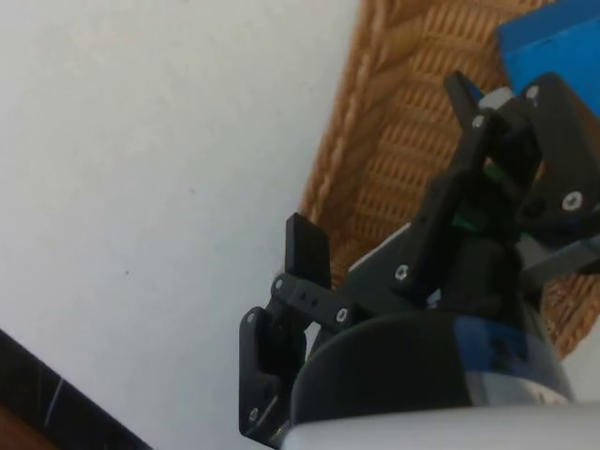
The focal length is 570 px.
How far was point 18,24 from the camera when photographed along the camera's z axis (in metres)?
0.385

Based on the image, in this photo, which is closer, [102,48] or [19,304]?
[102,48]

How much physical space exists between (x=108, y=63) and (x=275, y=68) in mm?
116

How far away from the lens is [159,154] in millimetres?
421

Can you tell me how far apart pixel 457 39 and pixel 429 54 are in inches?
0.67

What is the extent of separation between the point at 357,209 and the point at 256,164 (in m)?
0.080

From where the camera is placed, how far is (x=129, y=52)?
14.97 inches

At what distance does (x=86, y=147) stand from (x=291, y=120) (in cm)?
16.1

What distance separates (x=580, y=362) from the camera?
0.452 metres

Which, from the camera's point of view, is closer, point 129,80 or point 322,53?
point 322,53

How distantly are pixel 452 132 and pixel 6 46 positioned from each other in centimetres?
30.7

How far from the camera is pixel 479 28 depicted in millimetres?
316

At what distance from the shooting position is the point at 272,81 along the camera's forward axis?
372mm

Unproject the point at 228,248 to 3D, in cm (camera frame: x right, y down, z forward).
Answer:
(-5.9, 1.1, 45.8)

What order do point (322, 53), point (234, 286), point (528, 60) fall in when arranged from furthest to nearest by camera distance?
point (234, 286)
point (322, 53)
point (528, 60)

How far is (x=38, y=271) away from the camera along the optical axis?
20.29 inches

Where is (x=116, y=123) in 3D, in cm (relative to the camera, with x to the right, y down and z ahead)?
(-13.3, -8.1, 41.3)

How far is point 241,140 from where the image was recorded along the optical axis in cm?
40.1

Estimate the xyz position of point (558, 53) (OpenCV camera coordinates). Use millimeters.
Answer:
(118, -84, 266)

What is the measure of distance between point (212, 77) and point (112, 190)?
0.434ft

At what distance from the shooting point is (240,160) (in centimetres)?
41.0

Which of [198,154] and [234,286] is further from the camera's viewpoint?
[234,286]

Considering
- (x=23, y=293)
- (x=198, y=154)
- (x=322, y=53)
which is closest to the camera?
(x=322, y=53)
